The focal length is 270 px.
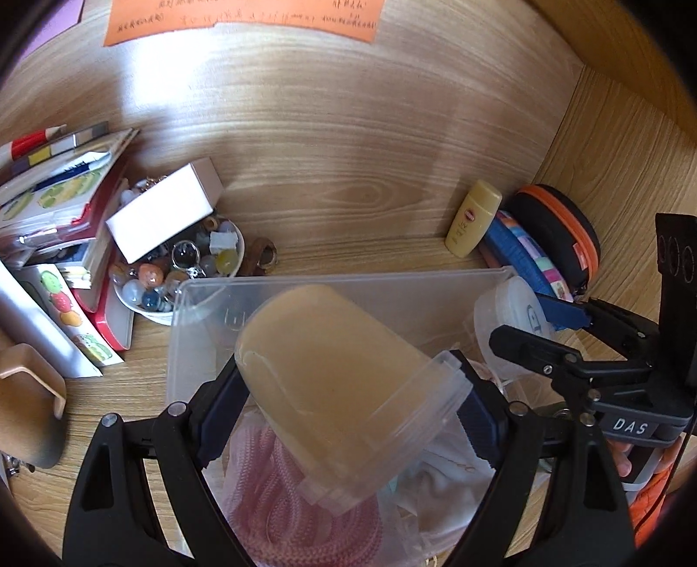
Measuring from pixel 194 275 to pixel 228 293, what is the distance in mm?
31

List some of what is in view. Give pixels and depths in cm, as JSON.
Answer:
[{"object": "tan jar", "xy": [331, 375], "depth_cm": 8.1}]

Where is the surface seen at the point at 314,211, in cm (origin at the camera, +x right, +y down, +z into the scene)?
(-3.4, -7.0, 25.8)

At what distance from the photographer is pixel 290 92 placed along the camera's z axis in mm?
165

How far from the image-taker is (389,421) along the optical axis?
67 mm

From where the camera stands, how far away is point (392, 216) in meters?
0.30

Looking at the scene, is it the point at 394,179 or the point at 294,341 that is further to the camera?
the point at 394,179

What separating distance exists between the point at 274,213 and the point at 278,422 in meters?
0.20

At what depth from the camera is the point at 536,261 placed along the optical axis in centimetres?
25.7

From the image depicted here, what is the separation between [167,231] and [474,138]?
0.31 meters

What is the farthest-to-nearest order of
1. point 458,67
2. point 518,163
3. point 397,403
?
point 518,163
point 458,67
point 397,403

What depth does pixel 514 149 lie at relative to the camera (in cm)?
27.7

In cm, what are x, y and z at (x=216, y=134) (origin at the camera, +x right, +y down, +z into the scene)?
(-10.3, -11.5, 16.7)

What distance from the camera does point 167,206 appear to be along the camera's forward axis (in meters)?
0.13

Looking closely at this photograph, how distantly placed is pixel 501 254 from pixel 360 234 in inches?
6.91

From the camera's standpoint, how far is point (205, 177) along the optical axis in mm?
143

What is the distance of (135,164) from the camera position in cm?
14.9

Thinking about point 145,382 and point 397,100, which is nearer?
point 145,382
